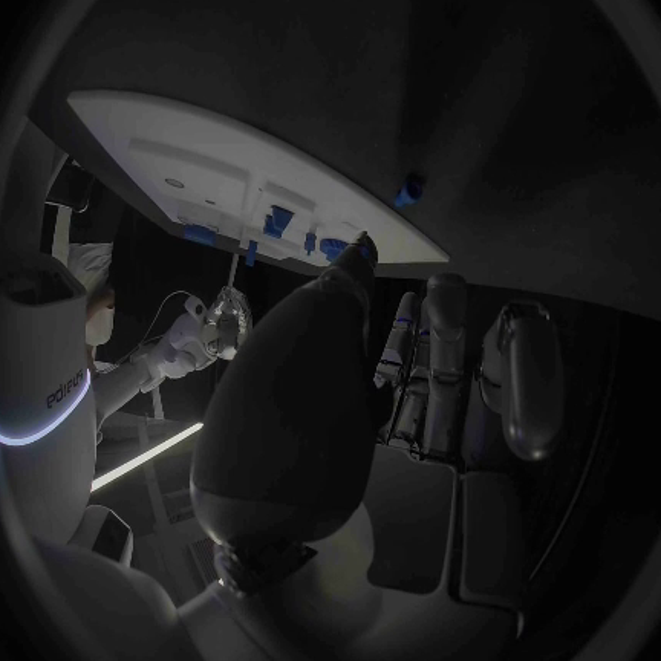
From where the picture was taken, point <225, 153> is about 0.129 metres away.
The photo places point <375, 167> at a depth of 0.124 metres.
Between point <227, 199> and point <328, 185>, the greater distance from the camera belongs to point <227, 199>.
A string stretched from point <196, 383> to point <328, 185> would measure 1.576 metres.
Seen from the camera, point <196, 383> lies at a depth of 1.324 metres.
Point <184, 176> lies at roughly 0.149 metres from the camera.
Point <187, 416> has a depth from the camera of 1.276 metres.
